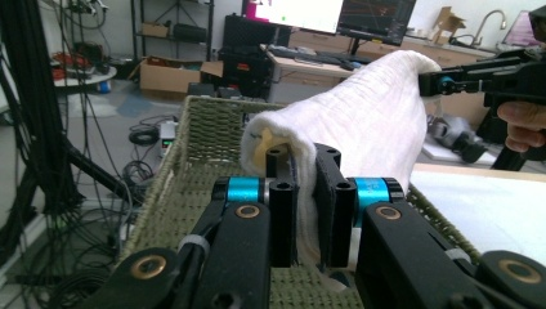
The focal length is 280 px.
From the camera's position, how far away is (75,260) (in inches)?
37.71

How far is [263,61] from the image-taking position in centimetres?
281.5

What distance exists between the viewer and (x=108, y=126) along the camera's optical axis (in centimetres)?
196.5

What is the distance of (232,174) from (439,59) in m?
3.141

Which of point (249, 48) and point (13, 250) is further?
point (249, 48)

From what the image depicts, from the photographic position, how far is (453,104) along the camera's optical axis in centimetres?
296.8

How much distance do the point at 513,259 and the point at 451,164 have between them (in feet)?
8.635

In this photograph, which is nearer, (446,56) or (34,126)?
(34,126)

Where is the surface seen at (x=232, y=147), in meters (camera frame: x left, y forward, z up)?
(0.070, 0.477, 0.012)

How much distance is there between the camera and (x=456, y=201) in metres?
0.518

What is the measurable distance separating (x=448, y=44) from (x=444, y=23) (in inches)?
9.91

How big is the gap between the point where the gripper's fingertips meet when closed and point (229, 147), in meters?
0.373

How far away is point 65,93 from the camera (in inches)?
87.66

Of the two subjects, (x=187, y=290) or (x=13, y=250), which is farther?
(x=13, y=250)

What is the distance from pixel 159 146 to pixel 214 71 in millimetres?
1062

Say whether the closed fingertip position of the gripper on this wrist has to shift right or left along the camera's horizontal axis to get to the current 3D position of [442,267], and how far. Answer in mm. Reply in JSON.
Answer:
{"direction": "right", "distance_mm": 22}

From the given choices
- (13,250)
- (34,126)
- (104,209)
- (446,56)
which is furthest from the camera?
(446,56)

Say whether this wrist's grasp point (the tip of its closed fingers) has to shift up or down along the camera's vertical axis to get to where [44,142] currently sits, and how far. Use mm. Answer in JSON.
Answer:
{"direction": "up", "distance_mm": 53}

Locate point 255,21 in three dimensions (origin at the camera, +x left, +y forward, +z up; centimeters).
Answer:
(11.0, 171.8, 82.3)

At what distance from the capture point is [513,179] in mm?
650

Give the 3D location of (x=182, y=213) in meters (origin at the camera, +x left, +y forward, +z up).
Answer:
(0.120, 0.367, -0.077)

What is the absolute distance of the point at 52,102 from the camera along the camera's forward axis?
40.10 inches

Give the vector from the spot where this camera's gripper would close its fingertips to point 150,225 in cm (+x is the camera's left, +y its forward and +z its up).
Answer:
(11.5, 12.6, -5.4)

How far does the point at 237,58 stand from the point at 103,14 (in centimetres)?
132.4

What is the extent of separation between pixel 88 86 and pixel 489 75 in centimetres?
285.2

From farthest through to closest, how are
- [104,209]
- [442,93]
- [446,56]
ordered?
1. [446,56]
2. [104,209]
3. [442,93]

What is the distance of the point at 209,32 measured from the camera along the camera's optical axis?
287.9cm
